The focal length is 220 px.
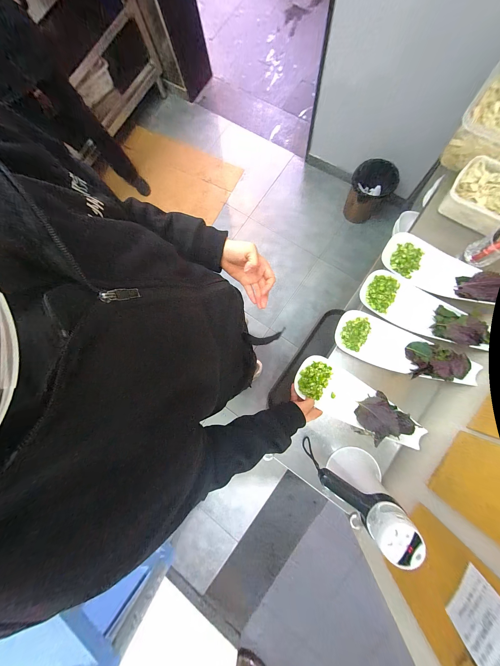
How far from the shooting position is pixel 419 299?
61.8 centimetres

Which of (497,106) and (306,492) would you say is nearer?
(497,106)

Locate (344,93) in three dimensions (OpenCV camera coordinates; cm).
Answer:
(63.4, -161.1, 144.9)

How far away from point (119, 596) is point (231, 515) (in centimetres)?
69.0

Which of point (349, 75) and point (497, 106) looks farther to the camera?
point (349, 75)

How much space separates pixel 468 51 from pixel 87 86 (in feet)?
6.778

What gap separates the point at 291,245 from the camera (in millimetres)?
1547

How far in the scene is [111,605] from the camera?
67.2cm

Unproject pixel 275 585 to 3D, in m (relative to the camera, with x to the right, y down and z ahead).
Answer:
(0.145, 1.441, 1.227)

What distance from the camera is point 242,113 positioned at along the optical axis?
1747 mm

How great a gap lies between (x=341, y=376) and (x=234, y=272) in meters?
0.404

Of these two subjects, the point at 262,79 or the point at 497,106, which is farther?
the point at 262,79

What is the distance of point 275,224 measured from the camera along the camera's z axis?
5.141 ft

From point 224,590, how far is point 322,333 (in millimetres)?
1513

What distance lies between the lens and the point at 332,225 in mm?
1495

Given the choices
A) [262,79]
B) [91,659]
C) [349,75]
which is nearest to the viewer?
[91,659]

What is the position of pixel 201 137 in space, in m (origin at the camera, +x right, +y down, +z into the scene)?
(-0.391, -1.575, 1.733)

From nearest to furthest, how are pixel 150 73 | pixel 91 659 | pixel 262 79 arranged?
pixel 91 659 → pixel 150 73 → pixel 262 79

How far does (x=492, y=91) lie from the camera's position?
620 mm

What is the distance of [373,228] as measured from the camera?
4.685 feet

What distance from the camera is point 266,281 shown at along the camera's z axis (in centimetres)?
45.3

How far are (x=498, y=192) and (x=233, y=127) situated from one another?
70.81 inches

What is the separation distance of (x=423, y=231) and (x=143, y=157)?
2070 mm
